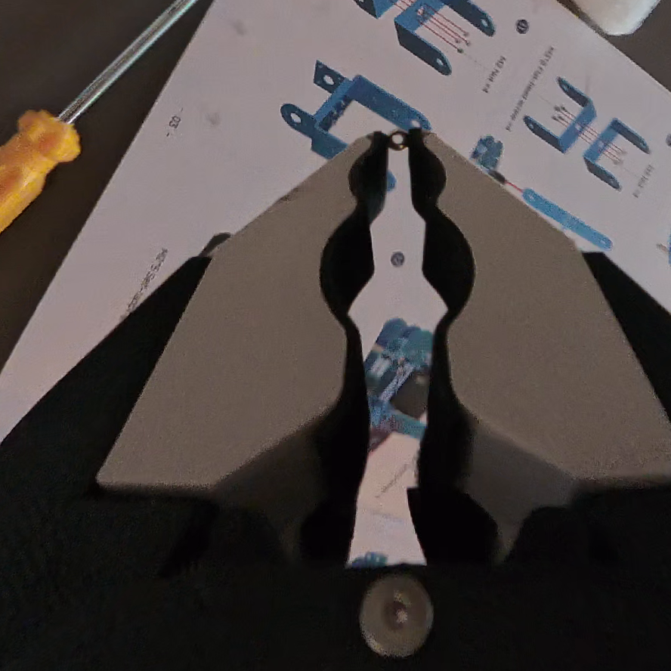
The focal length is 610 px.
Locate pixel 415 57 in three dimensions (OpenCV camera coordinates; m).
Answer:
(0.028, -0.096, 0.192)

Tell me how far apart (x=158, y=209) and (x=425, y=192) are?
10.4 cm

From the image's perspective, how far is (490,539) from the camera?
10.41 inches

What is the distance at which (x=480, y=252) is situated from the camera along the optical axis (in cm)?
9.4

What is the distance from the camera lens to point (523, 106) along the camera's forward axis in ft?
0.680

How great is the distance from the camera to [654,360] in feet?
0.251

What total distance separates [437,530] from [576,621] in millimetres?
222

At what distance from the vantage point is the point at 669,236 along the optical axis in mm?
243

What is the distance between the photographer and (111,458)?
75mm

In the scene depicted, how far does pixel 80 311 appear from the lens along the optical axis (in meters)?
0.206

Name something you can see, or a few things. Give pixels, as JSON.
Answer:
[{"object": "tiny ring-shaped metal nut", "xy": [397, 135]}]

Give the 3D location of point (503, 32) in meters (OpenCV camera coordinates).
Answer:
(0.060, -0.108, 0.195)

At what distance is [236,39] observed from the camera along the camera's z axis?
18.0 centimetres
